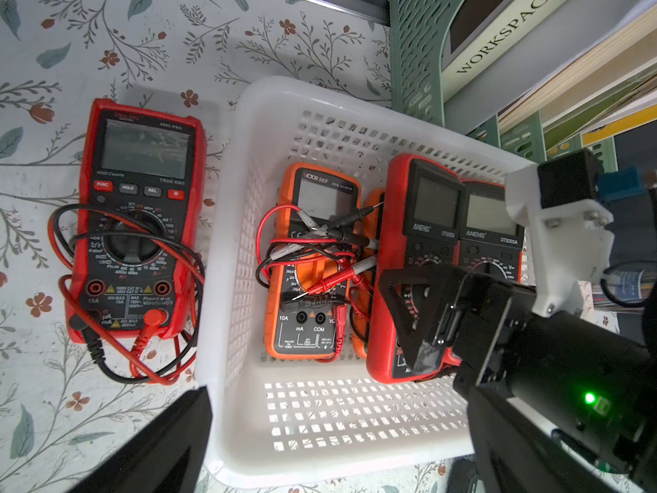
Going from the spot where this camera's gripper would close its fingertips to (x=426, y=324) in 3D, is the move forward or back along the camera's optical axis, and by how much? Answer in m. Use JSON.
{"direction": "forward", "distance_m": 0.089}

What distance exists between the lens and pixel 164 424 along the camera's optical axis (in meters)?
0.080

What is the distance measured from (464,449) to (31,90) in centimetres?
46.0

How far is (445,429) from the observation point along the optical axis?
0.233 meters

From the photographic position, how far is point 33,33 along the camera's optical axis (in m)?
0.245

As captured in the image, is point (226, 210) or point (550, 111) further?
point (550, 111)

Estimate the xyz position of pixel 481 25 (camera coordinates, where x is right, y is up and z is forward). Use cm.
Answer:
(13.7, 18.5, 24.3)

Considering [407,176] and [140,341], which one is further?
[407,176]

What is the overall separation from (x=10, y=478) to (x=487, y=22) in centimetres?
51.0

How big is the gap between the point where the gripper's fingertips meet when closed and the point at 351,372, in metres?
0.219

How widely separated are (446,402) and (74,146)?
1.348 ft

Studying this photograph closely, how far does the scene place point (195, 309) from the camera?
227mm

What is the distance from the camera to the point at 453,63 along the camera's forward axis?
10.88 inches

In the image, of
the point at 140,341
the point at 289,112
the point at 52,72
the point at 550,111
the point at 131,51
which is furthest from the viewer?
the point at 550,111

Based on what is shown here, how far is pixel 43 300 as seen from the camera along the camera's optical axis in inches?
9.01

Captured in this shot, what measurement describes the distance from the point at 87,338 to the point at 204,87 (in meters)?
0.237

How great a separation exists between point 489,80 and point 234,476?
38.5 cm

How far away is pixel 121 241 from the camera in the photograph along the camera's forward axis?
20.5 cm

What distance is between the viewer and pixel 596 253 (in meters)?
0.157

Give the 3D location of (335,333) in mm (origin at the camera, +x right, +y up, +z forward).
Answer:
(7, -79, 267)

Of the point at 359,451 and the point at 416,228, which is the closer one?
the point at 359,451

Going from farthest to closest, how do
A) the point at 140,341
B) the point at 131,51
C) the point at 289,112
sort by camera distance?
the point at 131,51 → the point at 289,112 → the point at 140,341

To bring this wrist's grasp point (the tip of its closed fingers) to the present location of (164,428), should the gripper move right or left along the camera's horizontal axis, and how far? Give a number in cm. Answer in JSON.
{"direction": "left", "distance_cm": 4.8}

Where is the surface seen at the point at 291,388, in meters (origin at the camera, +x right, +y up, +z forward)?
(-0.034, -0.125, 0.261)

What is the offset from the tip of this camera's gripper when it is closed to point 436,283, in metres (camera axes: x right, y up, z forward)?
(0.072, 0.026, 0.093)

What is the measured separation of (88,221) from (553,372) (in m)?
0.315

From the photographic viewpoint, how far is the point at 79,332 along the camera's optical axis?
18.9cm
